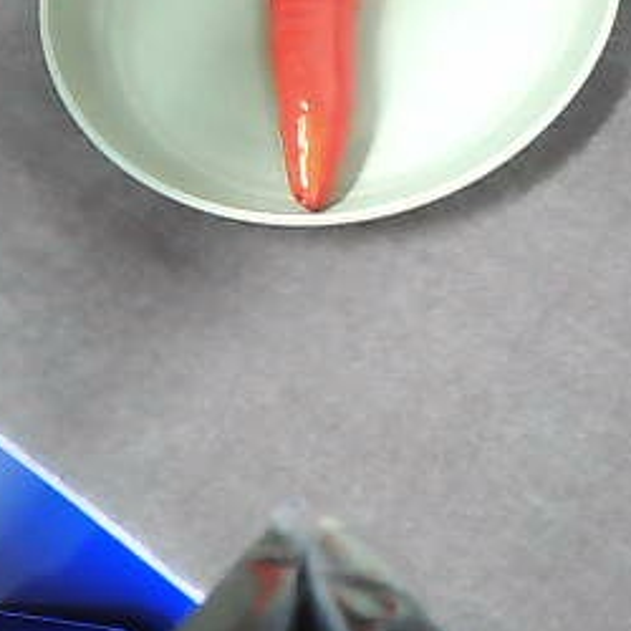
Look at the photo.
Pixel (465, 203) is 0.0 inches above the tabletop.
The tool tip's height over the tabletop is 8.0 inches.
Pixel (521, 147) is 0.7 inches above the tabletop.
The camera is 13.2 inches above the tabletop.
